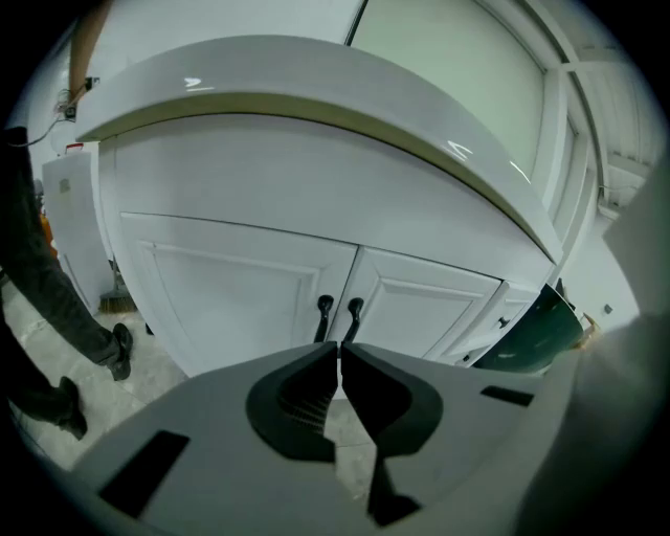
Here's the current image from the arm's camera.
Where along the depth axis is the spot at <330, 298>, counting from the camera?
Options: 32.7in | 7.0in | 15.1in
7.0in
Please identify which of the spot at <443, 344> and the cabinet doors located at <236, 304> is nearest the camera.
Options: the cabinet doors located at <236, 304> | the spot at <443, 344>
the cabinet doors located at <236, 304>
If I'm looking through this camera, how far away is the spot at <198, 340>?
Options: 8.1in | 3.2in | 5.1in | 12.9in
8.1in
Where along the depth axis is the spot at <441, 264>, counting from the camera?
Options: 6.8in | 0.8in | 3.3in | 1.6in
6.8in
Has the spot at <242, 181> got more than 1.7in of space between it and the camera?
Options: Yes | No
Yes
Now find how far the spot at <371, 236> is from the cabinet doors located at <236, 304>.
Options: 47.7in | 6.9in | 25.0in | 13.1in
6.9in
